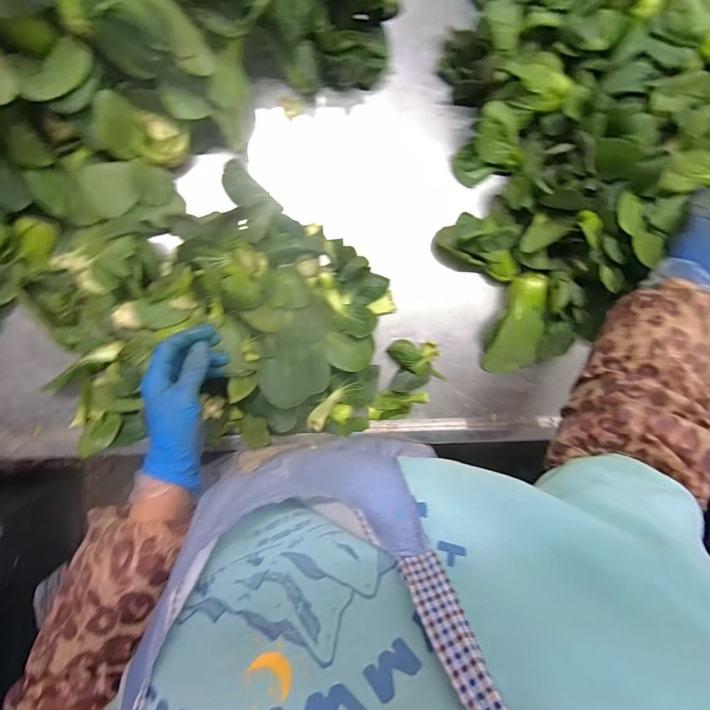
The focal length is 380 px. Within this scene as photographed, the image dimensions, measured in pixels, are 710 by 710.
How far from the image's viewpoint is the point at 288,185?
50.2 centimetres

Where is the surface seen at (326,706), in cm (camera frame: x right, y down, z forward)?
(-1.3, 16.1, 17.2)

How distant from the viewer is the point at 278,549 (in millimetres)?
251

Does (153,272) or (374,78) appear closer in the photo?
(153,272)

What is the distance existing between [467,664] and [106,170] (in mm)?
521

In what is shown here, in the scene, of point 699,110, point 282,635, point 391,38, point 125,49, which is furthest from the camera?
point 391,38

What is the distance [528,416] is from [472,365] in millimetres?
119

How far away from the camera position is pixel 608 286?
44.1 cm

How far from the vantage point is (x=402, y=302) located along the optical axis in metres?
0.55

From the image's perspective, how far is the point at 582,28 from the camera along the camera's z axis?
0.43 metres

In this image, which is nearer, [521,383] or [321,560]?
[321,560]

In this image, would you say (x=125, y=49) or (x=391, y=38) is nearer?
(x=125, y=49)

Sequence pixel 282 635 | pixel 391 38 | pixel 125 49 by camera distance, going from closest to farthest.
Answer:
pixel 282 635 < pixel 125 49 < pixel 391 38

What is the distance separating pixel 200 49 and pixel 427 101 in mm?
278

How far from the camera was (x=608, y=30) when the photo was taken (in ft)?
1.39

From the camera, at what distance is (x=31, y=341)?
438 millimetres

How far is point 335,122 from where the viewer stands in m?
0.49

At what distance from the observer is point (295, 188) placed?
1.660 feet

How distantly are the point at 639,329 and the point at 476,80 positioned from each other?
0.35m

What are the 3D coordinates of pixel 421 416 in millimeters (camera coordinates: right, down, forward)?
(90, 85, 524)

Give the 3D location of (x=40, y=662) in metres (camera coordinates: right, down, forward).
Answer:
(-0.235, 0.229, 0.273)

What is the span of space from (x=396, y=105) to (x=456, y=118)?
80 mm

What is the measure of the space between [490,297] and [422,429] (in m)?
0.20
